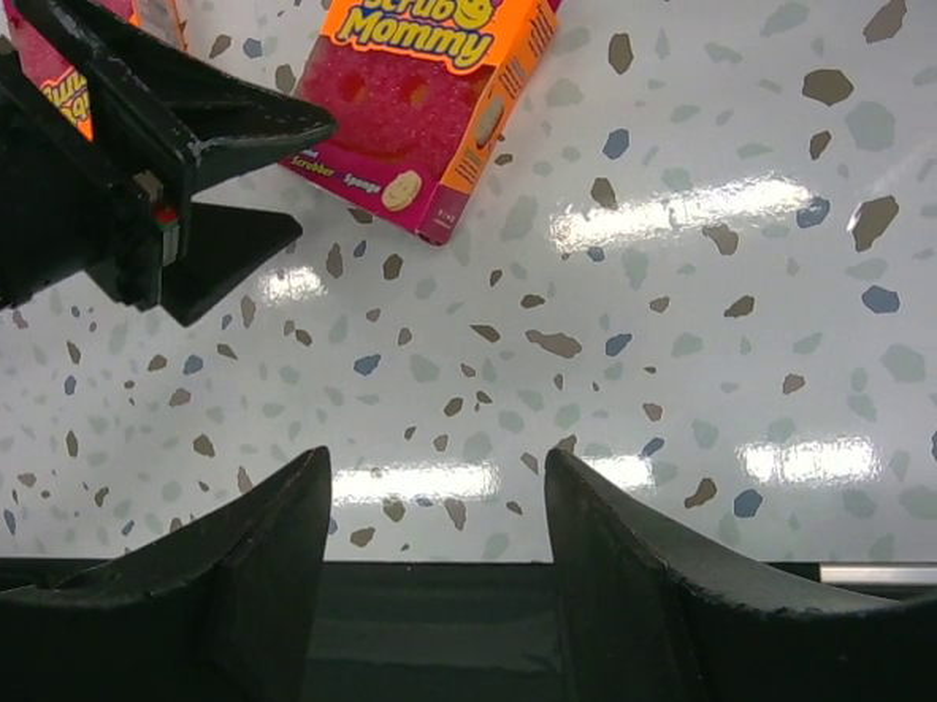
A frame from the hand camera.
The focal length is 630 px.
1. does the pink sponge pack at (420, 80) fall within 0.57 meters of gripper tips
Yes
